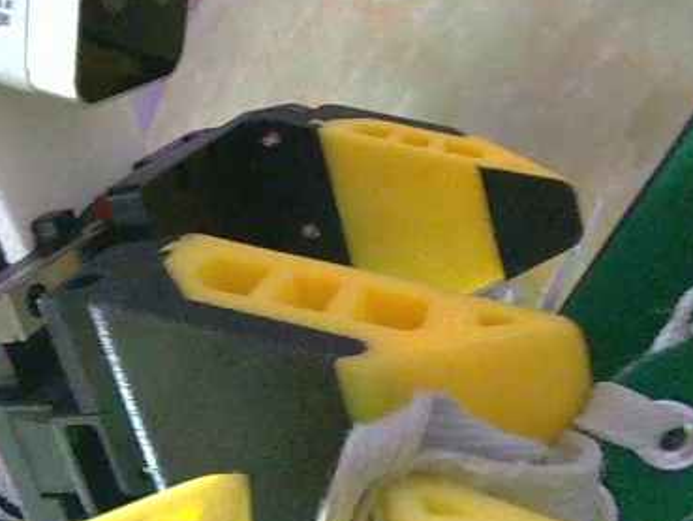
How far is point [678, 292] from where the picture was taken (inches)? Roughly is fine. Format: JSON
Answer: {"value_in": 5}
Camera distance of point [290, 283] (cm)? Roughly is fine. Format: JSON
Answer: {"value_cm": 11}
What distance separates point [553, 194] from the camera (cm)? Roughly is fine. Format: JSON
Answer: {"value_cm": 17}
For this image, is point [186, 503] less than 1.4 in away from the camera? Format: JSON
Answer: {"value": false}
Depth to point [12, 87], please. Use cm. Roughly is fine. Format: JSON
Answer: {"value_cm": 12}
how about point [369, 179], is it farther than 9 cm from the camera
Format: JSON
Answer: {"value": true}
